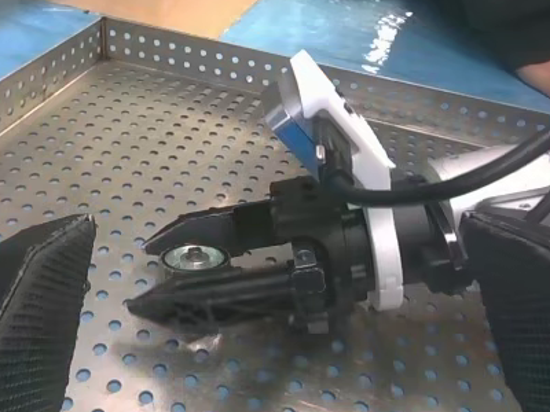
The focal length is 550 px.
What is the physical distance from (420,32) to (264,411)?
0.544m

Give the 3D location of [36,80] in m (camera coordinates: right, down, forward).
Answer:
(-0.179, -0.095, 0.386)

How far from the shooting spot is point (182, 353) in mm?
244

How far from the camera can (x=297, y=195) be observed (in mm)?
250

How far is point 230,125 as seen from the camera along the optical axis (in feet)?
1.360

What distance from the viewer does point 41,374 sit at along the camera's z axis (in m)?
0.076

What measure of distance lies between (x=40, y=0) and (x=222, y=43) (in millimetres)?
264

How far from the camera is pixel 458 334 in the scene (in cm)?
28.0

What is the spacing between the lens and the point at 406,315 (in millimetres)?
284

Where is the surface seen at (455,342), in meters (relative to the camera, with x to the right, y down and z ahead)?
(0.087, 0.066, 0.275)

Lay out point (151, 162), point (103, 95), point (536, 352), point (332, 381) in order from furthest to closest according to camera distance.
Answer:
point (103, 95) > point (151, 162) > point (332, 381) > point (536, 352)

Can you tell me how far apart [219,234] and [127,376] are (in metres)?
0.081

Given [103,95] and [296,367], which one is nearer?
[296,367]

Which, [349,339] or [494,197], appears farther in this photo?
[349,339]

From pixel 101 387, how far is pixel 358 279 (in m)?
0.117

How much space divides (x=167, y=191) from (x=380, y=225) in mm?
156

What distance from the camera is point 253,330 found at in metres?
0.261

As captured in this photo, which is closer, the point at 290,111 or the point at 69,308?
the point at 69,308

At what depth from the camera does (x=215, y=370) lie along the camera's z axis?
24.0 centimetres

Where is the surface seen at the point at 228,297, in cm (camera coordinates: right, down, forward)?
(-2.1, 4.1, 24.4)

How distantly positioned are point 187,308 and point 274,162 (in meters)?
0.154

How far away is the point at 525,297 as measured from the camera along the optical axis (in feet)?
0.283

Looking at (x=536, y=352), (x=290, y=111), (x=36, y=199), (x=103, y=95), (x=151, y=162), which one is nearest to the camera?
(x=536, y=352)
